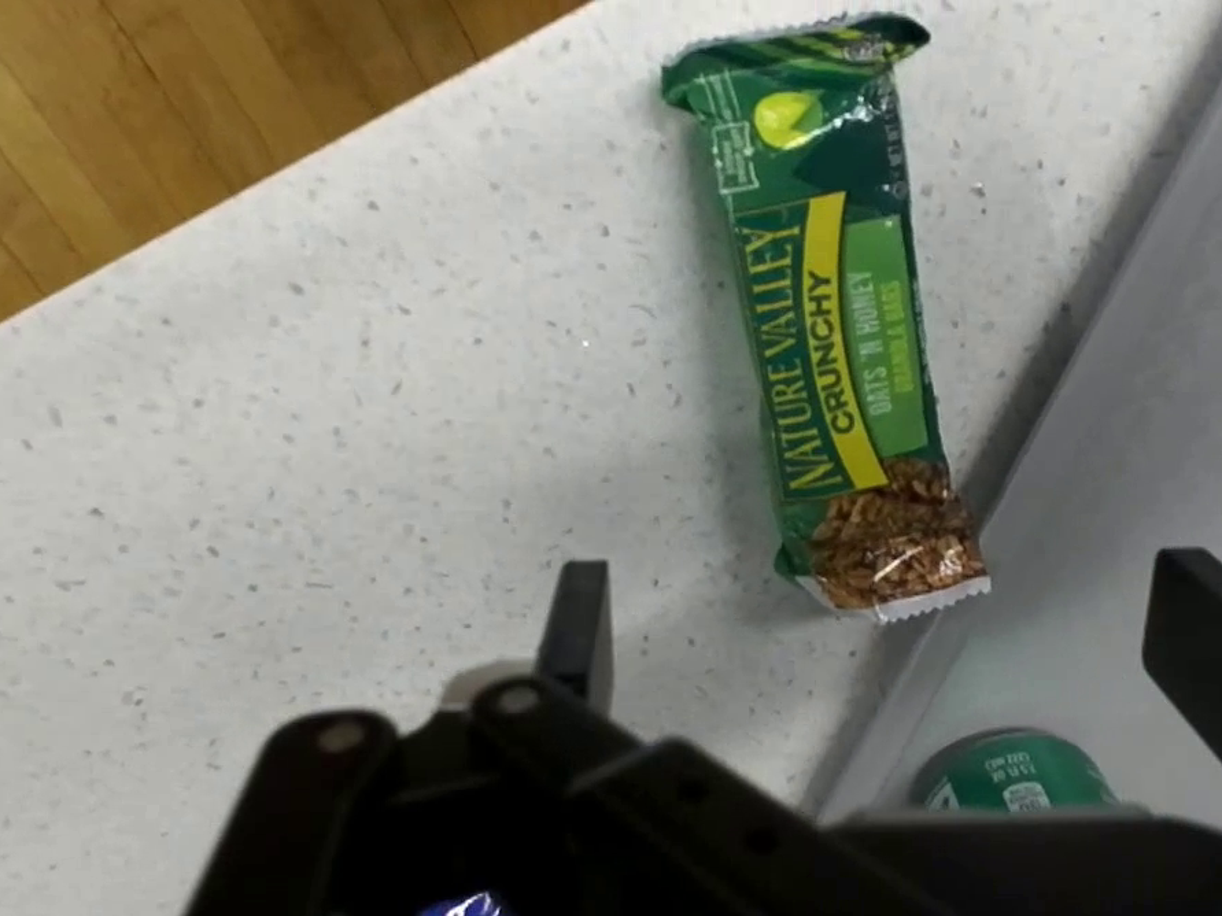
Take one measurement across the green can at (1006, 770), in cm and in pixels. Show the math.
Actual size ≈ 4.9 cm
Edge pixels: (920, 770), (1099, 770)
Size in pixels = 1099 - 920 = 179 px
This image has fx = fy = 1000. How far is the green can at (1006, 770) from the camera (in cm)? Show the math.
Distance from the camera = focal length × actual size / size in pixels = 1000 × 4.9 / 179 = 27.4 cm
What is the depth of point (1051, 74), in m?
0.224
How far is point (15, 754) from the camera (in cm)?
27.4
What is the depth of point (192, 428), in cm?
24.1
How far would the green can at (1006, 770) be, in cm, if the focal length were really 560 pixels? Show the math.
Distance from the camera = focal length × actual size / size in pixels = 560 × 4.9 / 179 = 15.3 cm
